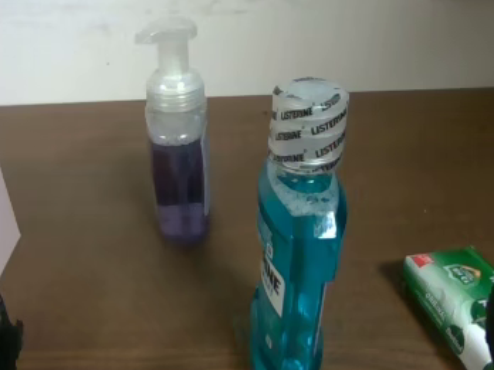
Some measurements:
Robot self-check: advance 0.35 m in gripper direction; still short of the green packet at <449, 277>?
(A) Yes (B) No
B
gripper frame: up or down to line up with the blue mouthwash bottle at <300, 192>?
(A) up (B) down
B
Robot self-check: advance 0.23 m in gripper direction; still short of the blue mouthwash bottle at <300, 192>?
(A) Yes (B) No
B
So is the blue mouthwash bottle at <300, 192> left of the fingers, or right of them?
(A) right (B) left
A
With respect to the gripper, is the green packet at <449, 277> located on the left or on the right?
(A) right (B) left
A
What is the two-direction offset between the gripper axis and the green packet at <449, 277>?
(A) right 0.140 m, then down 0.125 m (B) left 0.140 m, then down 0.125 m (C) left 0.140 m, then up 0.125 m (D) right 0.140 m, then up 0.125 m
A
